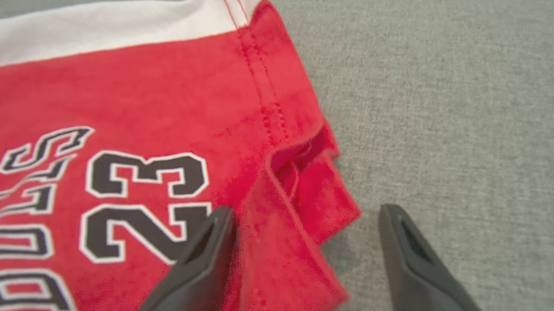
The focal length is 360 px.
Who's farther from the camera here, pixel x=65, y=280 or pixel x=234, y=34? Answer in a sentence. -> When pixel x=65, y=280 and pixel x=234, y=34 are compared by camera distance, the farther is pixel x=234, y=34.
Determine whether pixel x=62, y=97 is positioned at a distance of less than 0.21 meters from the camera. -> Yes.
Has pixel x=344, y=11 got more than 0.1 meters of space between it and the camera? -> Yes.
